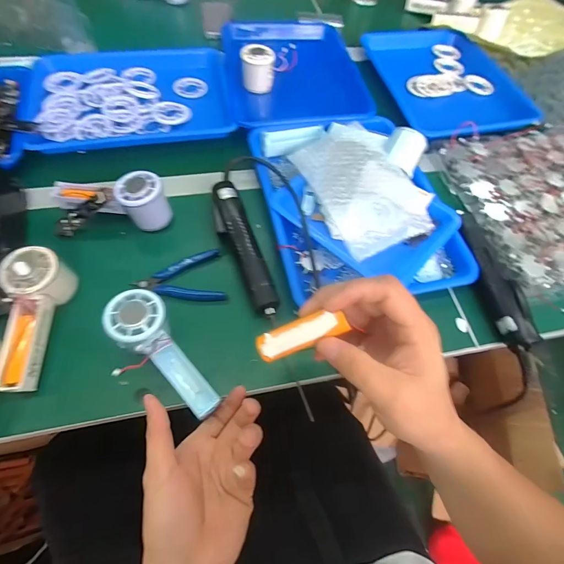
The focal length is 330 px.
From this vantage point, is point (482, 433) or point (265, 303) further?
point (482, 433)

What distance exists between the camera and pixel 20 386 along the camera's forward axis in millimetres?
332

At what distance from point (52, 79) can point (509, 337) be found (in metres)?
0.83

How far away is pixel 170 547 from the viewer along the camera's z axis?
0.816 ft

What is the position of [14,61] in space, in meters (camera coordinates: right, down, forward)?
(-0.484, -0.399, 0.596)

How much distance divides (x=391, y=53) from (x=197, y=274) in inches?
25.43

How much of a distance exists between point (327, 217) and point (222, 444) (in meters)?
0.30

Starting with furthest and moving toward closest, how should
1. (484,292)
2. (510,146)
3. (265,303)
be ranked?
(510,146), (484,292), (265,303)

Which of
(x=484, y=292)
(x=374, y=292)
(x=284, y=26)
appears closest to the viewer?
(x=374, y=292)

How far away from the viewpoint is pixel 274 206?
0.46m

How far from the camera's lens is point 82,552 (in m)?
0.45

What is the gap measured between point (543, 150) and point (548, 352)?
2.860ft

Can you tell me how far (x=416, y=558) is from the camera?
16.64 inches

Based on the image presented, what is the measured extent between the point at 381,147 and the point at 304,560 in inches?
22.17

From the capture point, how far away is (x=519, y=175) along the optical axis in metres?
0.54

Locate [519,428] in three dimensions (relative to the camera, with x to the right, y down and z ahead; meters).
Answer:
(0.626, 0.386, 0.866)

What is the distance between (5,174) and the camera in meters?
0.43

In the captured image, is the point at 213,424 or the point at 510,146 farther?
the point at 510,146

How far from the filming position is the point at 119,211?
437 mm

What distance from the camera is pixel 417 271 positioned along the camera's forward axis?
0.44 meters

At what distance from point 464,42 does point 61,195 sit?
0.87m

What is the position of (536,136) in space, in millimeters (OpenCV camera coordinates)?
(454, -259, 588)

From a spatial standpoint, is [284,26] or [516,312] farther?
[284,26]
